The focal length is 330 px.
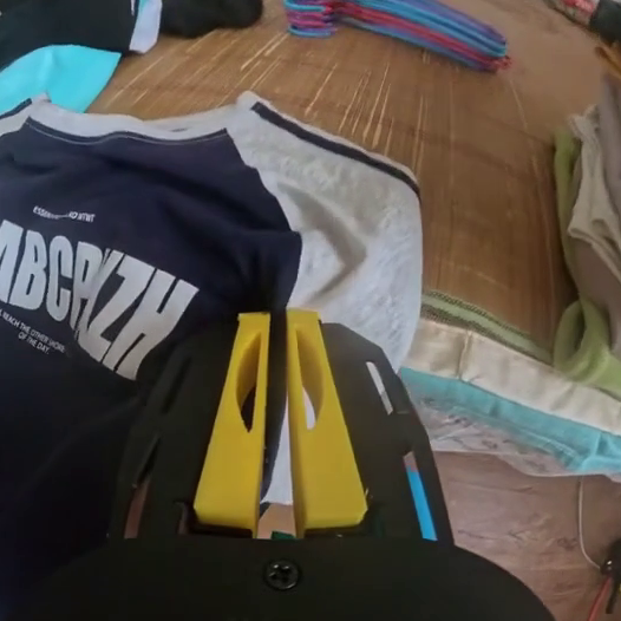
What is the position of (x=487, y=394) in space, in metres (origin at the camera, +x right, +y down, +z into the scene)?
(0.149, 0.070, 0.252)

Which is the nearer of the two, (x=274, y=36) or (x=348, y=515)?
(x=348, y=515)

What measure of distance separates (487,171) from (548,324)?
7.48 inches

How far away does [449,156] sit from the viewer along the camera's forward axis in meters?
0.345

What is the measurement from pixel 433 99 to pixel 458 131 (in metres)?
0.075

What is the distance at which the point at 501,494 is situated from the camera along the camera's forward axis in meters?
0.781

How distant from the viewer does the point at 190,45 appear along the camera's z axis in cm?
44.8

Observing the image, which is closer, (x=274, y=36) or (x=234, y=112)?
(x=234, y=112)

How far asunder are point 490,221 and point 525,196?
84 mm

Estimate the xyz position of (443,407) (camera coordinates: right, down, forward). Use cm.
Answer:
(12.7, 9.1, 29.2)

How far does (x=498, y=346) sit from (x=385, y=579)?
0.262 meters

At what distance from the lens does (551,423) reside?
0.258 meters

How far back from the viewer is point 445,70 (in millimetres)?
452

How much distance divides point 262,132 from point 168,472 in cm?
30.7

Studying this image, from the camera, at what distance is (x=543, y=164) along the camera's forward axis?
0.366 m

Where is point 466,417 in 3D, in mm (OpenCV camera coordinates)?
(156, 104, 298)

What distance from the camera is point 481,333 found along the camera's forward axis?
26.0 cm

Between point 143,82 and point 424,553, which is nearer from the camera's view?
point 424,553

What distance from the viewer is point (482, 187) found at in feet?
1.085

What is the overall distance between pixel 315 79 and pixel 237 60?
0.449 ft

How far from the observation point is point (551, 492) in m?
0.779

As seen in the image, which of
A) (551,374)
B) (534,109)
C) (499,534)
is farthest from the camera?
(499,534)

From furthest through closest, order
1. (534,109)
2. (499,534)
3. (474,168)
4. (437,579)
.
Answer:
(499,534) > (534,109) > (474,168) > (437,579)
